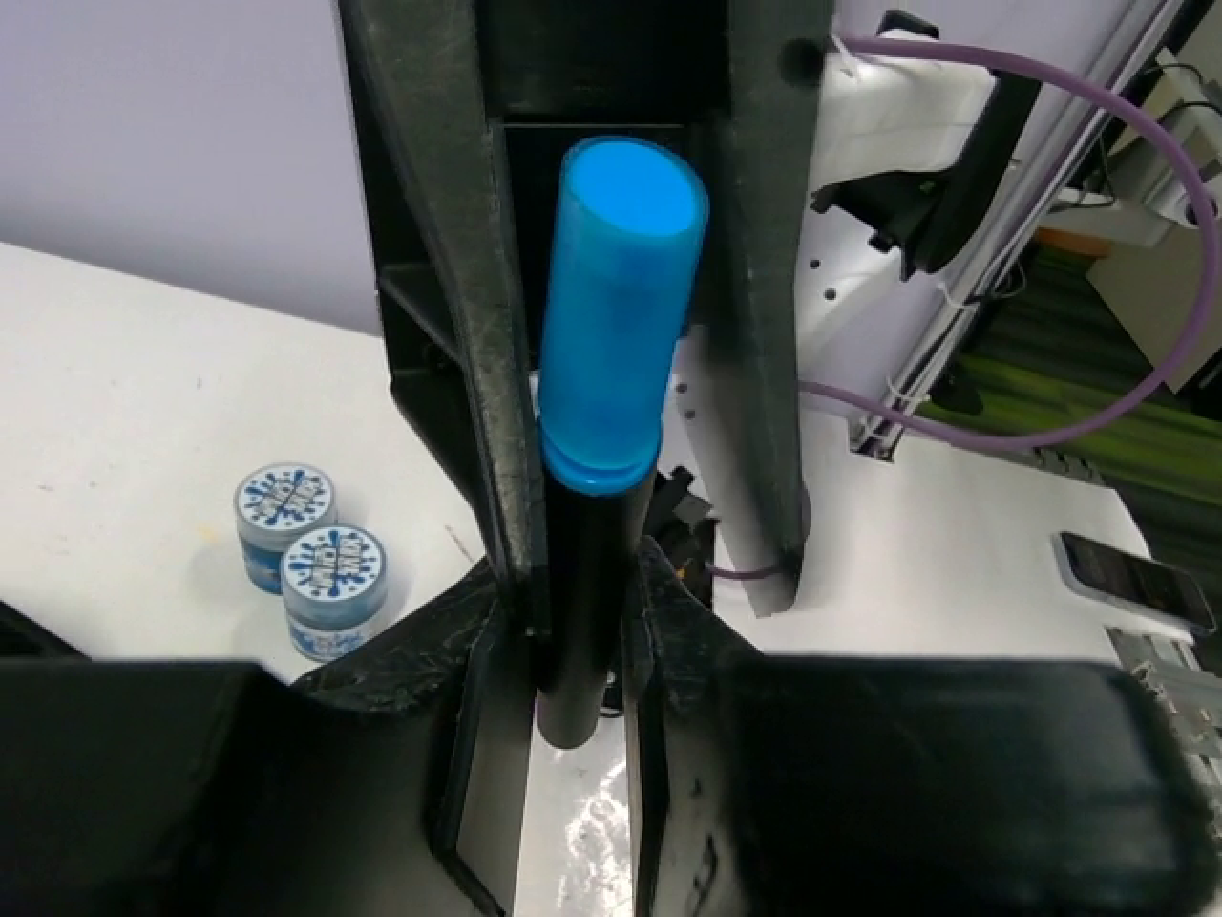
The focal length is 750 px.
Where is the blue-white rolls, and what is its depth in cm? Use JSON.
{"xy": [335, 575], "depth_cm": 46.5}
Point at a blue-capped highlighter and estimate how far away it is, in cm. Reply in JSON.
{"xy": [615, 325], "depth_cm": 8.1}
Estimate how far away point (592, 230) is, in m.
0.07
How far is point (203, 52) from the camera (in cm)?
62.3
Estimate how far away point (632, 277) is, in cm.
7.7
